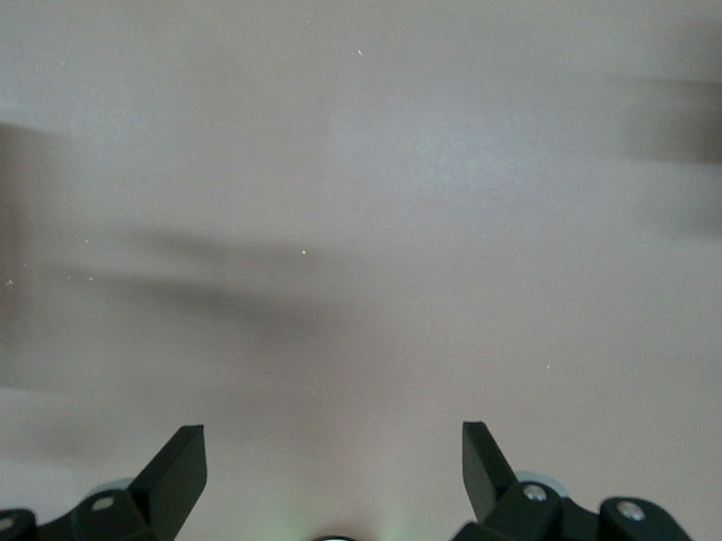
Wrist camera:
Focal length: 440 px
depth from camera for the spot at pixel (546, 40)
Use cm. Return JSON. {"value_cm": 54.8}
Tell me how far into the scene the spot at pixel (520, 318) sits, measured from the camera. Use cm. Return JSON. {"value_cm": 61.8}
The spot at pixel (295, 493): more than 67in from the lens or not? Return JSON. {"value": false}
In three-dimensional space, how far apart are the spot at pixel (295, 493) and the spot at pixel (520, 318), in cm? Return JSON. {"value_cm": 44.1}
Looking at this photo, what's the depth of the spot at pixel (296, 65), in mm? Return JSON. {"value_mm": 566}
